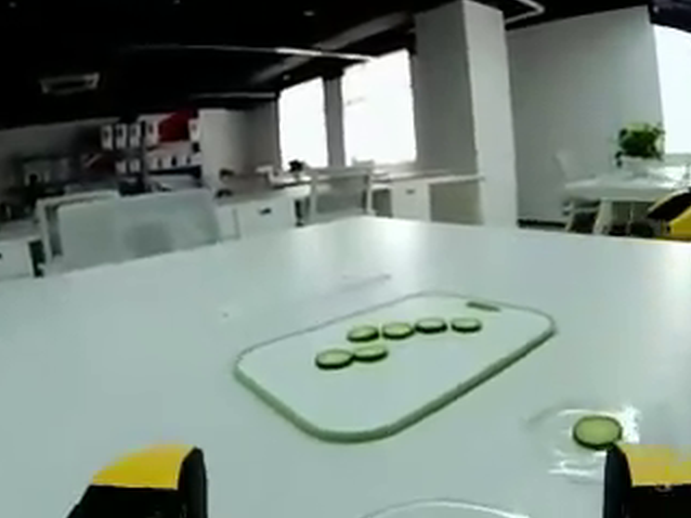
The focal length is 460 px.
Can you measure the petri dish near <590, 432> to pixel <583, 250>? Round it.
Close to 58 centimetres.
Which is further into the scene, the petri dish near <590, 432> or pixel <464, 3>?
That's pixel <464, 3>.
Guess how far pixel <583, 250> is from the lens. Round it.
Roughly 74 centimetres from the viewpoint.
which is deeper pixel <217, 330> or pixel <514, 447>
Pixel <217, 330>, it's more distant.
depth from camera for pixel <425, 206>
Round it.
It's roughly 356 centimetres from the lens.
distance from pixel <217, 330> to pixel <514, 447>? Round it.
About 37 centimetres.
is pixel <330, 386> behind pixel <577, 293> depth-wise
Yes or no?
No.
